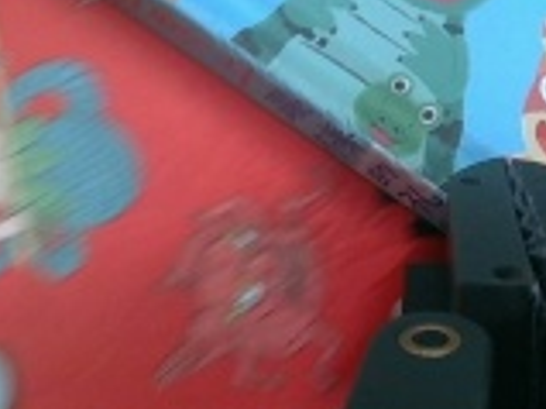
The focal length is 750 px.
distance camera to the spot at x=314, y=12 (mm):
98
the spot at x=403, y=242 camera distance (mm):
94
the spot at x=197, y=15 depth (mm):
100
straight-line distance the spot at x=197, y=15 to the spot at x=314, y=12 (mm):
15
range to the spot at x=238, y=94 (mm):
103
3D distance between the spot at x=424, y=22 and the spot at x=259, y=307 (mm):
46
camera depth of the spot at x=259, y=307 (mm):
101
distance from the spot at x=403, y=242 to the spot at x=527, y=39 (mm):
42
